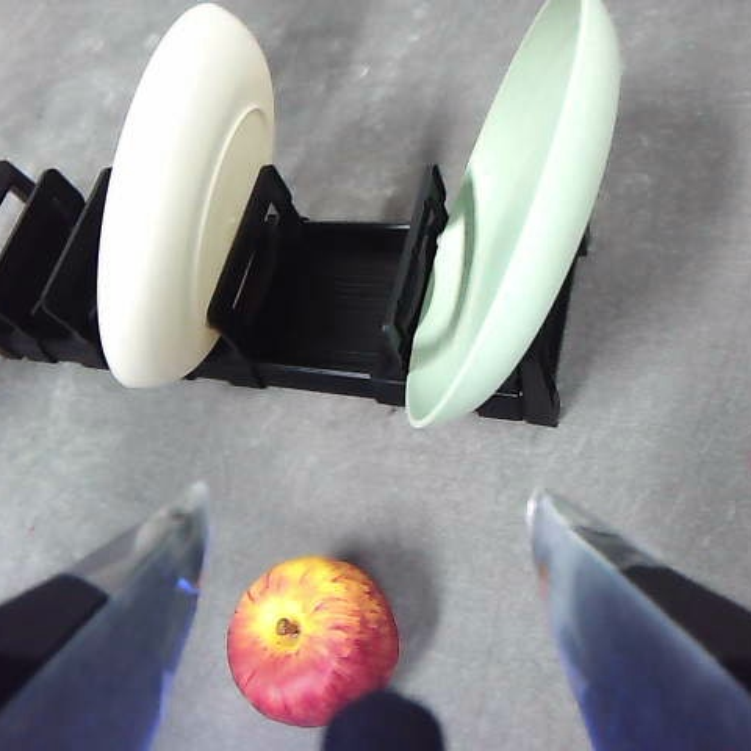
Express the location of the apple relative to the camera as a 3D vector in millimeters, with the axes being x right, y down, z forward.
(-24, 111, 294)

